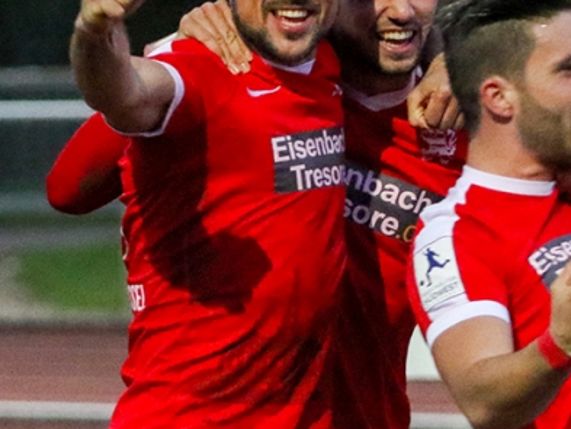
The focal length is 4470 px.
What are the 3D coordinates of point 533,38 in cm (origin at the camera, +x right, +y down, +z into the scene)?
(45, -32, 809)

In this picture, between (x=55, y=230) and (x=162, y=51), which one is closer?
(x=162, y=51)

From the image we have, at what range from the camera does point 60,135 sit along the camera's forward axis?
3118 cm

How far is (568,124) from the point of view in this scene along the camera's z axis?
8057 millimetres

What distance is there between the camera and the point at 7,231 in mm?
32967

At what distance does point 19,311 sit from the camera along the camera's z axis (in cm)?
3182

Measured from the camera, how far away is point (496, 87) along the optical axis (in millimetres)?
8178

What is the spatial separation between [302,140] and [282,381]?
0.48 m

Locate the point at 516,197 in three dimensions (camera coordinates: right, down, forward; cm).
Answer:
(42, -3, 821)

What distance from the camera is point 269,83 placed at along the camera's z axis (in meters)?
8.88

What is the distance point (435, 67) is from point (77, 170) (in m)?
0.84

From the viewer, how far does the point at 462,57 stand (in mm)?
8250

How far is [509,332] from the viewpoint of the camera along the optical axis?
312 inches

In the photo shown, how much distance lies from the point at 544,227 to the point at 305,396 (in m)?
0.96

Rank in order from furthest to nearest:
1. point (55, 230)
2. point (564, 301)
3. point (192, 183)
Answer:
point (55, 230) → point (192, 183) → point (564, 301)

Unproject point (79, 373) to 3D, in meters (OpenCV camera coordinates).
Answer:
(-1.23, 0.95, 26.86)

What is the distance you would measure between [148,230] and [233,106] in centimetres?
34

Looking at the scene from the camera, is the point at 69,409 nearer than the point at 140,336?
No

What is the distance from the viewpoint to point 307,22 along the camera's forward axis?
28.7 ft

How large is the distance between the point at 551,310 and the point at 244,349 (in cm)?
135

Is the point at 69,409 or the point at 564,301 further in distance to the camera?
the point at 69,409

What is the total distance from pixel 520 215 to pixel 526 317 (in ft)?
0.73

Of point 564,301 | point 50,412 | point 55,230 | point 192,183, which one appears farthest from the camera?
point 55,230
